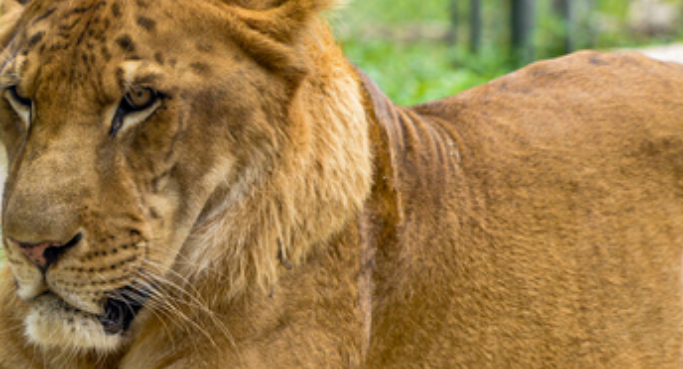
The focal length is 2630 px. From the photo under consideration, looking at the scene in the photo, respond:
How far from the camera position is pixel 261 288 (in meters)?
5.30

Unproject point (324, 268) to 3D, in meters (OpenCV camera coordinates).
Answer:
(-0.04, 0.18, 5.47)

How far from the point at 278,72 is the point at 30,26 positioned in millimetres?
515

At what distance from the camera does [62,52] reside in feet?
16.7

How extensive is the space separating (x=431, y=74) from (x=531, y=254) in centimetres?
753

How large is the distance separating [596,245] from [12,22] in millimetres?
1533

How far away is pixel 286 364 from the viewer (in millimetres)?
5231

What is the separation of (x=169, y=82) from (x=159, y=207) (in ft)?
0.80

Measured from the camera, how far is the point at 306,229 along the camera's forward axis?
540 cm

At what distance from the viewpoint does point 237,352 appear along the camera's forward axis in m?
5.20

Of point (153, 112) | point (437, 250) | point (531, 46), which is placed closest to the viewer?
point (153, 112)

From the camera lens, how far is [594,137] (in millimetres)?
6403

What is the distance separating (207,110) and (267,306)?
438 millimetres

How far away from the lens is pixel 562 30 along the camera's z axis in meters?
15.1

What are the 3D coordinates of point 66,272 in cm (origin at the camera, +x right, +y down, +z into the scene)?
(-51, 17, 490)

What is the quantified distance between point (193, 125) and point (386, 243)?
83 cm

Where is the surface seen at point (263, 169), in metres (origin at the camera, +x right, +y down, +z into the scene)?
(-0.16, -0.03, 5.28)

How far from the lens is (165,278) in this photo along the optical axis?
527 cm

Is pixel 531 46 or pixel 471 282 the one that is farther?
pixel 531 46

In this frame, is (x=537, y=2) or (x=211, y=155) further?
(x=537, y=2)

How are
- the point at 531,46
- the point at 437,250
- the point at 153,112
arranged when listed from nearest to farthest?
the point at 153,112 < the point at 437,250 < the point at 531,46

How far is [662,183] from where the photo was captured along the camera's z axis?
21.1 feet

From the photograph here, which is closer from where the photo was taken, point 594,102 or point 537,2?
point 594,102
